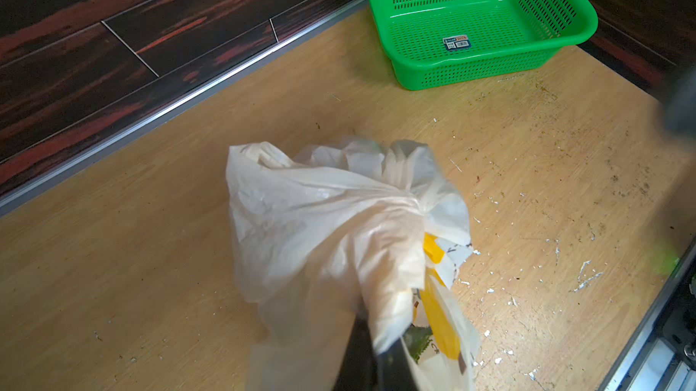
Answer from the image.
Centering the tool tip on the bag at pixel x=335, y=213 calls for a sideways translation of 1.4cm left.
In the gripper's frame, the bag at pixel x=335, y=213 sits relative to its pointing line, up or down, at 2.2cm up.
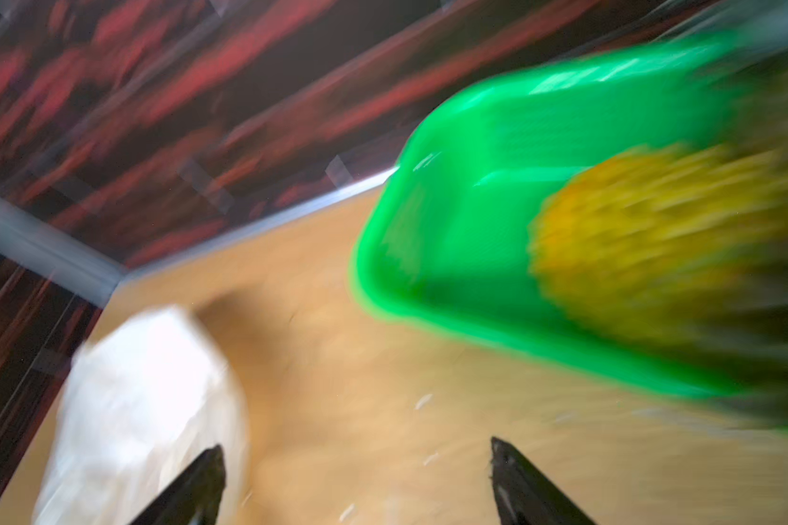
Centering the tool tip on the green basket at pixel x=525, y=129 calls for a sideways translation of 17.6cm right.
In the gripper's frame, the green basket at pixel x=525, y=129 sits relative to its pointing line, up or down, at 7.3cm up.
